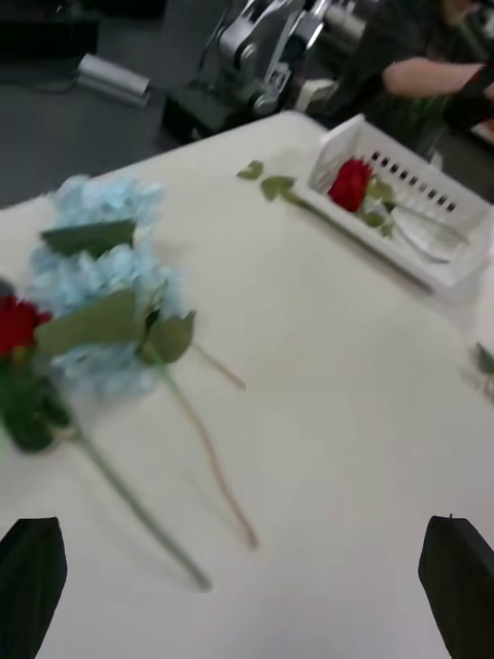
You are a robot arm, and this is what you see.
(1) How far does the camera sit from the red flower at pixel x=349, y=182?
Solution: Roughly 753mm.
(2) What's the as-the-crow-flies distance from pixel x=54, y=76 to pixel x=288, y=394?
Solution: About 2509mm.
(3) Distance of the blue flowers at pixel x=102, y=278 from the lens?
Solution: I'd say 369mm.
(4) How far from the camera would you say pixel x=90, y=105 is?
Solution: Close to 2152mm.
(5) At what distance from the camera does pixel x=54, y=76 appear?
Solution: About 2192mm.
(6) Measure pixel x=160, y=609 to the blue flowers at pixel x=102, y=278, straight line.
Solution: Roughly 278mm.
